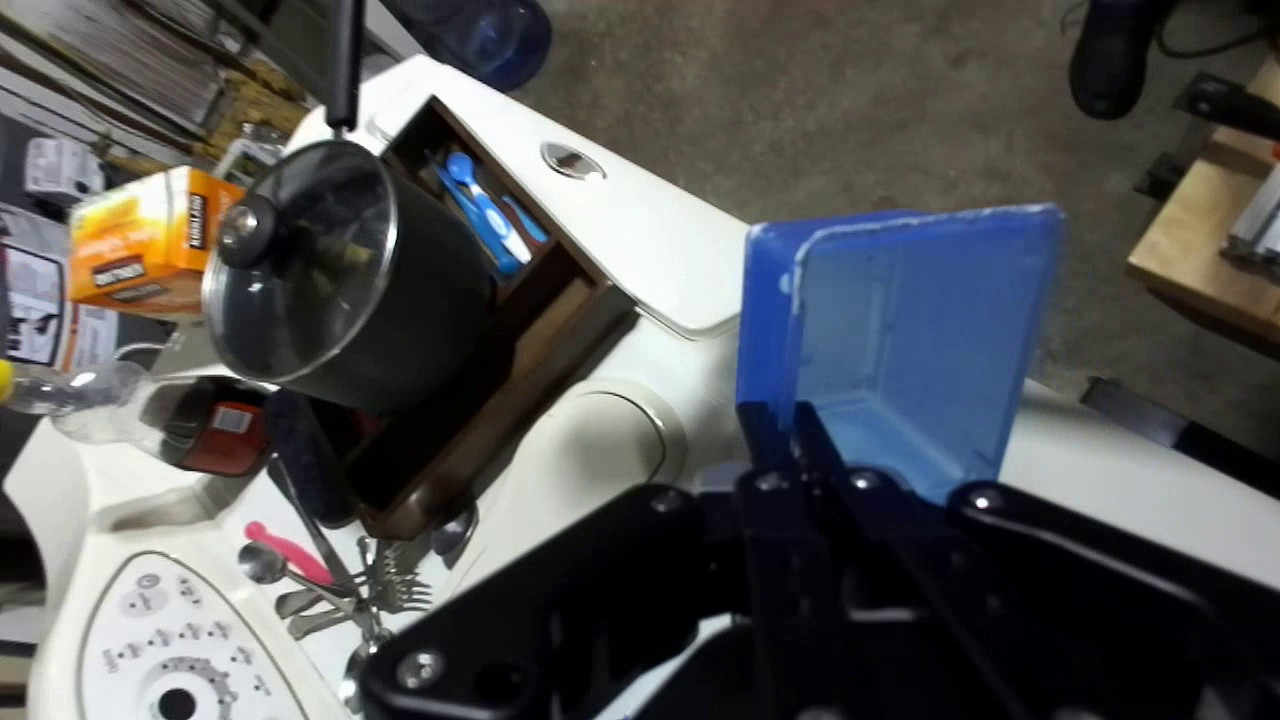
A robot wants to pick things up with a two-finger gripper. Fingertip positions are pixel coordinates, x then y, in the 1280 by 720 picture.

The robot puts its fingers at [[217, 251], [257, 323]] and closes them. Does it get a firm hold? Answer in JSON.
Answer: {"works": false, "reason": "misses"}

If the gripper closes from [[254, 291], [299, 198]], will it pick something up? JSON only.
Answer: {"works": true}

